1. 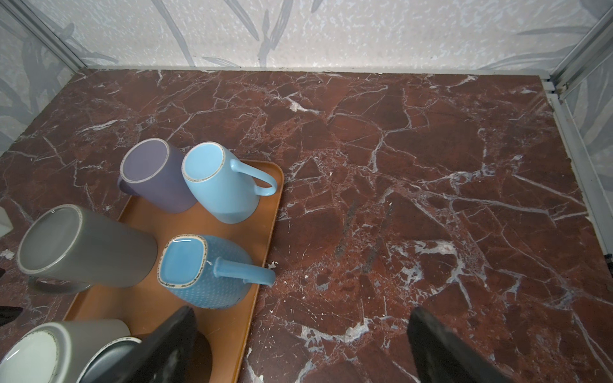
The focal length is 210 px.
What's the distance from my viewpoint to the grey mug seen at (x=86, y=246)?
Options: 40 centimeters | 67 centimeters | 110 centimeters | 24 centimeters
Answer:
24 centimeters
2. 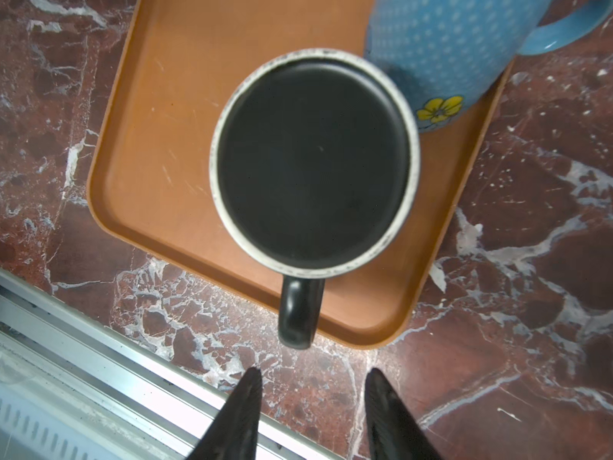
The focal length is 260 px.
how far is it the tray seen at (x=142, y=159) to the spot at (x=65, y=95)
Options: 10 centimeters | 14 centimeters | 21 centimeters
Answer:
10 centimeters
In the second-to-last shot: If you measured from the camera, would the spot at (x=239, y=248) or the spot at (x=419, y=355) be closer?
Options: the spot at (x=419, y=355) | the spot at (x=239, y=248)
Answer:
the spot at (x=419, y=355)
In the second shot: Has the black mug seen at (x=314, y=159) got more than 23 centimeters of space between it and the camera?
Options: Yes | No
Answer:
No
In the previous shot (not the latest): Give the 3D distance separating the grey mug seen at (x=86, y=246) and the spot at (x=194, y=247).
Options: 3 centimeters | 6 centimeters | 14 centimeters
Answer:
14 centimeters
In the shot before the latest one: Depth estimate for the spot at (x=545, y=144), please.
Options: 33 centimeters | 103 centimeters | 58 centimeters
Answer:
33 centimeters
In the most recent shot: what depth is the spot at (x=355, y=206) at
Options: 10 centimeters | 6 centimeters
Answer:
10 centimeters
